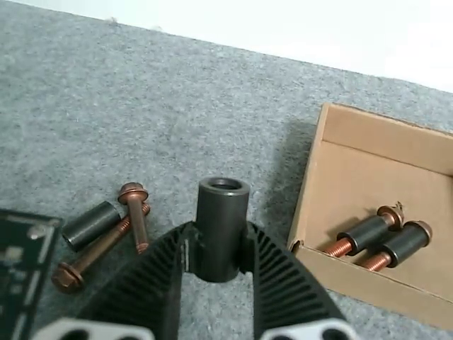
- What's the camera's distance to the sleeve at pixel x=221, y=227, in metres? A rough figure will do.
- Around 0.12 metres
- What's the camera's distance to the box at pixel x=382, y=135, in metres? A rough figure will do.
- Around 0.29 metres
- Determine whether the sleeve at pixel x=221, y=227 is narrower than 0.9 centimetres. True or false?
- False
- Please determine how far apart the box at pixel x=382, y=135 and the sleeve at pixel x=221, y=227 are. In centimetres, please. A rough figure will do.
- Around 22 centimetres
